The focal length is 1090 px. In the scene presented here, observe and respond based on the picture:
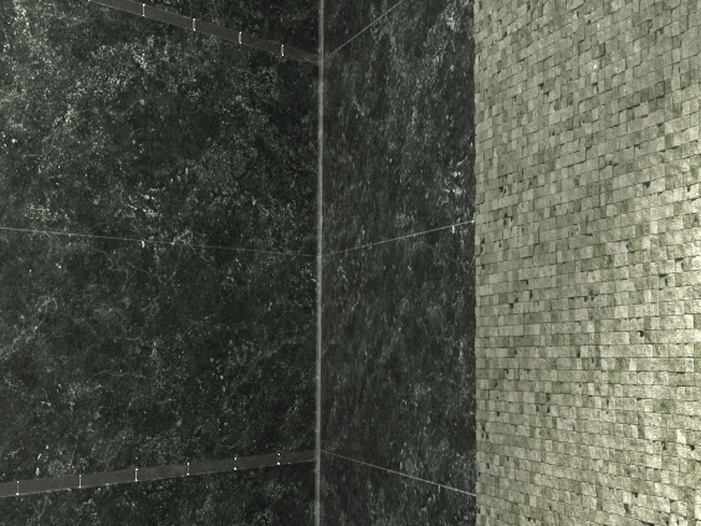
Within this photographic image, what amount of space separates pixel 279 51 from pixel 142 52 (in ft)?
1.46

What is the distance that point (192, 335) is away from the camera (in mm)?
2824

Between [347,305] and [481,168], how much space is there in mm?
863

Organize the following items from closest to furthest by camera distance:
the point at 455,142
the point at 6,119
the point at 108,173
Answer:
the point at 455,142 → the point at 6,119 → the point at 108,173

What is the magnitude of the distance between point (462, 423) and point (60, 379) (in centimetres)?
95

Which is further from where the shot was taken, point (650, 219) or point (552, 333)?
point (552, 333)

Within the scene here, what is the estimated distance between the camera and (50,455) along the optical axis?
8.32 ft

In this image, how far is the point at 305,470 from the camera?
3.07 metres

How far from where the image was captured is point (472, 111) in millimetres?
2207

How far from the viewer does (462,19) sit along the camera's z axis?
227 centimetres

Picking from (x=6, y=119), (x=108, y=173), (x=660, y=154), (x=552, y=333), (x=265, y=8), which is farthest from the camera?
(x=265, y=8)

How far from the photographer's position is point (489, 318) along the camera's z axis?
6.87 ft

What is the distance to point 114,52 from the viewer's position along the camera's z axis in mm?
2708

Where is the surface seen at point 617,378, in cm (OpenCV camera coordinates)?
(42, 18, 166)

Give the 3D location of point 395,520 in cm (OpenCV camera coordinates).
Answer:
(11, 60, 254)

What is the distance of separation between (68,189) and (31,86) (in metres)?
0.24

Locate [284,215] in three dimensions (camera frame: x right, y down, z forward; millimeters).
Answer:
(-177, -129, 3062)

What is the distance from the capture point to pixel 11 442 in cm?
247

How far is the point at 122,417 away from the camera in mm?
2671

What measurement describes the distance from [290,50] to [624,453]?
182 cm

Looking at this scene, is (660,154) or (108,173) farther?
(108,173)

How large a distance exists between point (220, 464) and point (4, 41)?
3.72 feet

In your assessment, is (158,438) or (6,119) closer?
(6,119)
